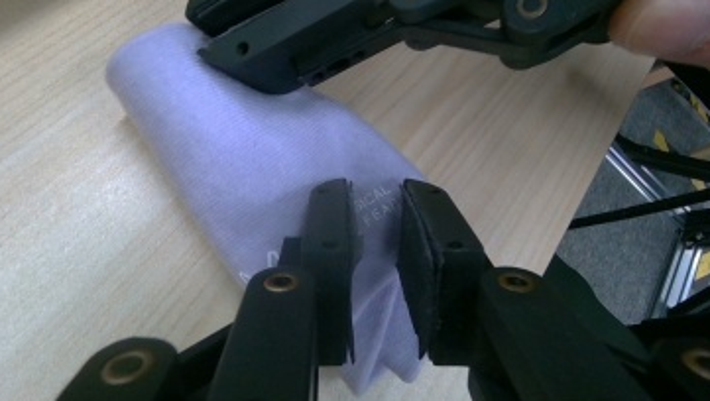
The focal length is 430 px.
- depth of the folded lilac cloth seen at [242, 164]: 9cm
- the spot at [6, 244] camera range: 10cm
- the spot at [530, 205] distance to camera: 16cm
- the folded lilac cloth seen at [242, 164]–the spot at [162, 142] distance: 2cm
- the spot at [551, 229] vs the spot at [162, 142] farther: The spot at [551, 229]
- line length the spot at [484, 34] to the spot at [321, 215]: 5cm
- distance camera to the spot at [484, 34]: 9cm
